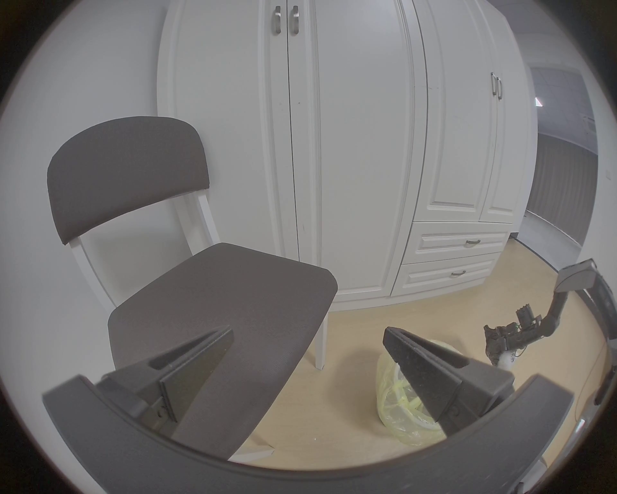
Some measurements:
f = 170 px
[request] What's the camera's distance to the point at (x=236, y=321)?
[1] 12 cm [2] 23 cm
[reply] 2
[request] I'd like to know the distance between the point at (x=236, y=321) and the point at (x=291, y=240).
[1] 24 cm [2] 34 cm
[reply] 2
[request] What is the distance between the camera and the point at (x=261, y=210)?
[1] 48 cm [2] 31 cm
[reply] 1
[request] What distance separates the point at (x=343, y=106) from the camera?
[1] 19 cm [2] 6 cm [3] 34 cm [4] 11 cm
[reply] 3
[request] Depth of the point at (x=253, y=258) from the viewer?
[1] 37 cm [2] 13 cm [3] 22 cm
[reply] 1
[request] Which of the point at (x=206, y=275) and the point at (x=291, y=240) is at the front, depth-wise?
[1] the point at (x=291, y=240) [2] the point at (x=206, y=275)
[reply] 2
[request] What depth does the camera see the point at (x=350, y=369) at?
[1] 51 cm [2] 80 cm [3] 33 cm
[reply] 1
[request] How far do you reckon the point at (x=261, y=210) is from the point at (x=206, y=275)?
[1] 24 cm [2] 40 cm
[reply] 1
